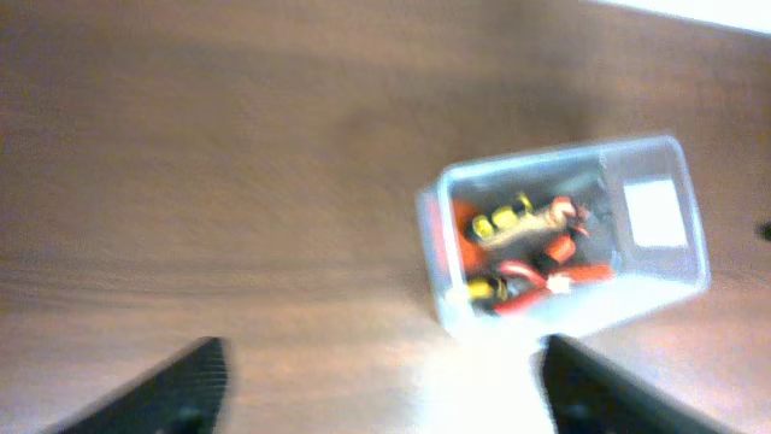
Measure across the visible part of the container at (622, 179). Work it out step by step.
Physical size ≈ 32.8 cm
Opposite edges: (427, 268), (699, 221)
Apparent size = √((699 - 427)² + (268 - 221)²) = 276 px
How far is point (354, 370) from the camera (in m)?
0.426
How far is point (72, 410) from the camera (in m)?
0.349
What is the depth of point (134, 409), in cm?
6.2
